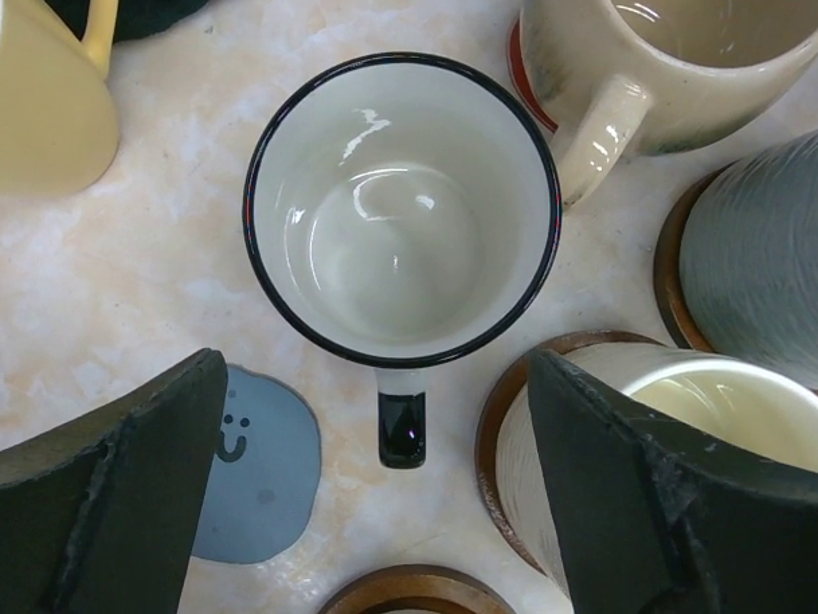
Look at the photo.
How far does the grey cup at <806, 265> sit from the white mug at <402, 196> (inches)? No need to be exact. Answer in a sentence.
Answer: The distance of the white mug at <402, 196> from the grey cup at <806, 265> is about 6 in.
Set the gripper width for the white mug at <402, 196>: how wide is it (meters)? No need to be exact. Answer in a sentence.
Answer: Width-wise, the white mug at <402, 196> comes in at 0.09 m.
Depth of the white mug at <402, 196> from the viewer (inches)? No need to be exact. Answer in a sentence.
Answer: The depth of the white mug at <402, 196> is 10 in.
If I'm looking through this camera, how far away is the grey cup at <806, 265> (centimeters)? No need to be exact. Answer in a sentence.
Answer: Along the camera's viewing axis, the grey cup at <806, 265> is 17 cm out.
